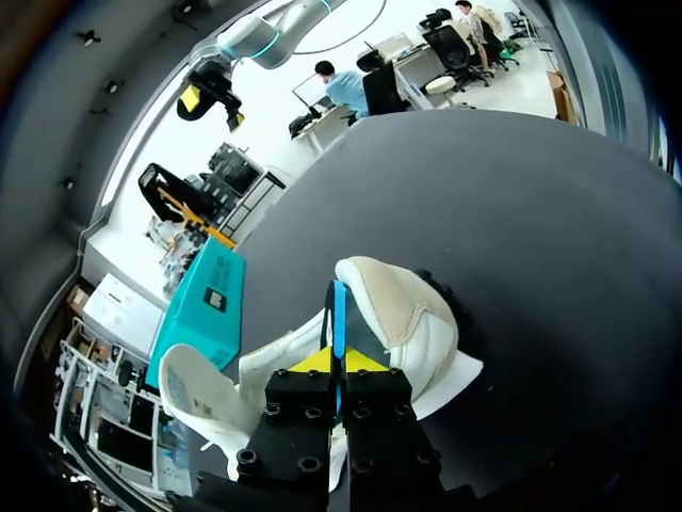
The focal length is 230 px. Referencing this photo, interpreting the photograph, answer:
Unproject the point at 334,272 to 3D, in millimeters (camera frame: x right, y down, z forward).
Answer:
(-7, 15, 321)

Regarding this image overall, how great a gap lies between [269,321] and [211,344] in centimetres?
12.6

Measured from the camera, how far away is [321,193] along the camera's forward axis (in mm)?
546

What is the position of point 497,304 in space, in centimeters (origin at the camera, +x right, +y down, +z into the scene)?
(12.7, 3.4, 14.7)

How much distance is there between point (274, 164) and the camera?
2.675m

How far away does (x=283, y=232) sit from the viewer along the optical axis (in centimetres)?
56.8

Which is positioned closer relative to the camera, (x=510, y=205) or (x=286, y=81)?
(x=510, y=205)

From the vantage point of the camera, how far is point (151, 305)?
237.1cm

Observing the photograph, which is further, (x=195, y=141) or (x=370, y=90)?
(x=195, y=141)

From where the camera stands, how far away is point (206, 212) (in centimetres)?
216.4

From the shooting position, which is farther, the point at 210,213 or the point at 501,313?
the point at 210,213

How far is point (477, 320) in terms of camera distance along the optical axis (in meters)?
0.153

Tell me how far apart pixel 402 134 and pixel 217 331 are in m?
0.567

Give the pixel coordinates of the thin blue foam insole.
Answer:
[338, 315]

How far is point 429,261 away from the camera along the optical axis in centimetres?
21.9

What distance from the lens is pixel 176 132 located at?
2.046m

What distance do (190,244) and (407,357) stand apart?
347.0cm

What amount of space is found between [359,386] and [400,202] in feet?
0.928
